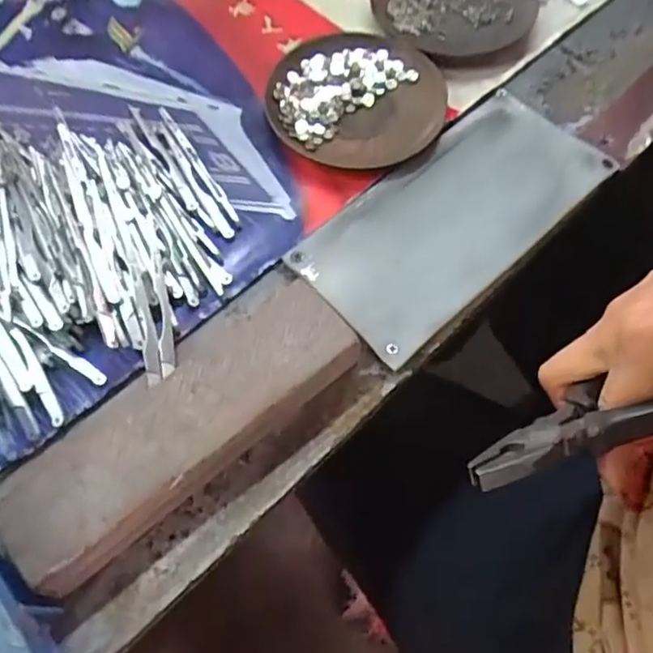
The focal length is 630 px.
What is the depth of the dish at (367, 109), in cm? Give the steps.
Opposite edges: (265, 98), (448, 98)
Real span ≈ 11.7 cm
Apparent span = 448 - 265 = 183 px
Depth = focal length * real span / apparent span = 630 * 11.7 / 183 = 40.3 cm
